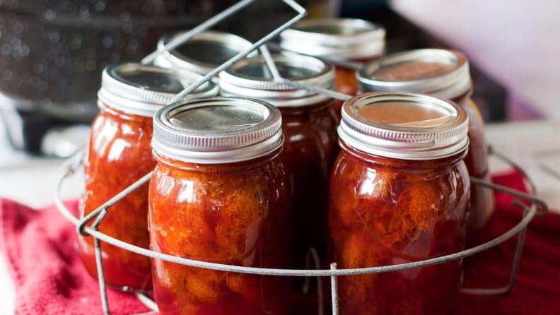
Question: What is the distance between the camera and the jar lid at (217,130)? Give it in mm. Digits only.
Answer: 557

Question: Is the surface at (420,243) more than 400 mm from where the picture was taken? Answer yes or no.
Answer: Yes

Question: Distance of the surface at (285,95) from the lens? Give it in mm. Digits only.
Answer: 614

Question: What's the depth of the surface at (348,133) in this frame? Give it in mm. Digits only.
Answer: 568

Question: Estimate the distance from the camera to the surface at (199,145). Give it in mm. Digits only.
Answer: 543

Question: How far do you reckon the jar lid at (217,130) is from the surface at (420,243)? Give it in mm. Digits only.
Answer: 134

